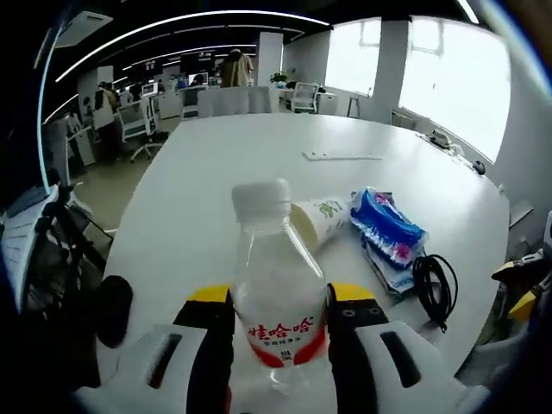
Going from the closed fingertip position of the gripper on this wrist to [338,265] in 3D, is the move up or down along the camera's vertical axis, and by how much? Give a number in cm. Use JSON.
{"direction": "down", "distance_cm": 3.1}

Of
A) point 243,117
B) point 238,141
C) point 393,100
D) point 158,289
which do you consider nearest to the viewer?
point 158,289

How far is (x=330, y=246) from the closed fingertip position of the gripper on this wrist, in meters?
0.151

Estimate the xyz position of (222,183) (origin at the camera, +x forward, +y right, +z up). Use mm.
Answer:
(360, -120, 45)

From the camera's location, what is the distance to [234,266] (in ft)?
0.717

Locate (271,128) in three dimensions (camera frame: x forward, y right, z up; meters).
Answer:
(0.675, -0.039, 0.302)

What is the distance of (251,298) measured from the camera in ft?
0.273

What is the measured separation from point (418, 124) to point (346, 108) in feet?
5.925

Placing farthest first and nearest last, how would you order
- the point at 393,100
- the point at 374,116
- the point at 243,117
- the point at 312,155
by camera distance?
the point at 374,116 → the point at 393,100 → the point at 243,117 → the point at 312,155

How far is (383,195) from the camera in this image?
321mm

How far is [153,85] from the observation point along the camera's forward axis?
2077 millimetres

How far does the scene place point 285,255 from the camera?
0.275 ft

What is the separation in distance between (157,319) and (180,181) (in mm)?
294

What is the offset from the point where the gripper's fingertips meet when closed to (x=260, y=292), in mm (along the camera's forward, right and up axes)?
(-42, -7, 7)

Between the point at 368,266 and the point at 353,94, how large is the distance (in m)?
3.916

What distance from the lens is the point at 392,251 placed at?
22.4cm

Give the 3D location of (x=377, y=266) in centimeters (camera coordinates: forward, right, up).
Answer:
(21.9, 13.5, -8.6)

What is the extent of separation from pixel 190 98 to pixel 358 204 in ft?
9.142

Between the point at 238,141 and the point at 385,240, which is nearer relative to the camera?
the point at 385,240

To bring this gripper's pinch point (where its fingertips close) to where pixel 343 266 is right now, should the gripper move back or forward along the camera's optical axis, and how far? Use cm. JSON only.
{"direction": "forward", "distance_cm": 10.4}

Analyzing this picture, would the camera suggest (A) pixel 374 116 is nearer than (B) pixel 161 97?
Yes

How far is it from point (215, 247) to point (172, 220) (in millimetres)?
102

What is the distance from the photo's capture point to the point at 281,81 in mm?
2987

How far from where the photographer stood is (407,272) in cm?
20.3

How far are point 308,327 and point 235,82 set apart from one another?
9.099 feet

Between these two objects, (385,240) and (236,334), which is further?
(385,240)

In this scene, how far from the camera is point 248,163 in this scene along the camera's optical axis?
43.2 centimetres
